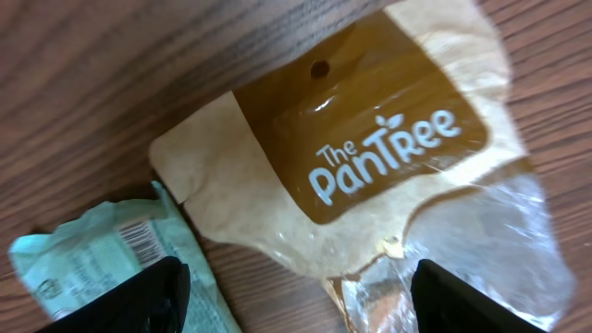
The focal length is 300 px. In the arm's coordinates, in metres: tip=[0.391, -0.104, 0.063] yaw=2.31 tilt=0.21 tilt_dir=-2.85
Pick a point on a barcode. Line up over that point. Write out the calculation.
Barcode: pixel (136, 232)
Where the gripper would land: (283, 196)
Error right in the image ≈ -0.069 m
Error up in the image ≈ -0.009 m
Image right, in the arm's axes = (cos(yaw), sin(yaw)) = (cos(2.31), sin(2.31)) = (-0.674, 0.739)
Image up, in the arm's axes = (-sin(yaw), cos(yaw)) = (-0.739, -0.674)
Move = error right · image right + error up · image up = -0.069 · (-0.674, 0.739) + (-0.009) · (-0.739, -0.674) = (0.053, -0.045) m
Goal = tip + move = (0.391, -0.104) + (0.053, -0.045) = (0.444, -0.149) m
Length of the move = √(0.053² + (-0.045)²) = 0.070 m
Lined up to begin with (within 0.02 m)? 0.070 ≥ 0.02, so no
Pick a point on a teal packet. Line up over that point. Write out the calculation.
Teal packet: pixel (72, 263)
Where the gripper would land: (283, 196)
Error right in the image ≈ -0.097 m
Error up in the image ≈ -0.022 m
Image right, in the arm's axes = (cos(yaw), sin(yaw)) = (cos(2.31), sin(2.31)) = (-0.674, 0.739)
Image up, in the arm's axes = (-sin(yaw), cos(yaw)) = (-0.739, -0.674)
Move = error right · image right + error up · image up = -0.097 · (-0.674, 0.739) + (-0.022) · (-0.739, -0.674) = (0.082, -0.057) m
Goal = tip + move = (0.391, -0.104) + (0.082, -0.057) = (0.473, -0.161) m
Length of the move = √(0.082² + (-0.057)²) = 0.100 m
Lined up to begin with (within 0.02 m)? 0.100 ≥ 0.02, so no
